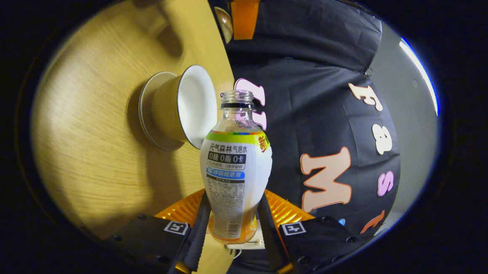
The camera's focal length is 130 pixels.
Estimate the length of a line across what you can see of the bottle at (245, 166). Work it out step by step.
Physical span ≈ 5.2 cm
Opposite edges: (204, 168), (272, 165)
Span in pixels = √((272 - 204)² + (168 - 165)²) = 68 px
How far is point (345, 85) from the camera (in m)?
0.811
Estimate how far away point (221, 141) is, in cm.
9.4
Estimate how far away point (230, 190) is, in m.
0.092
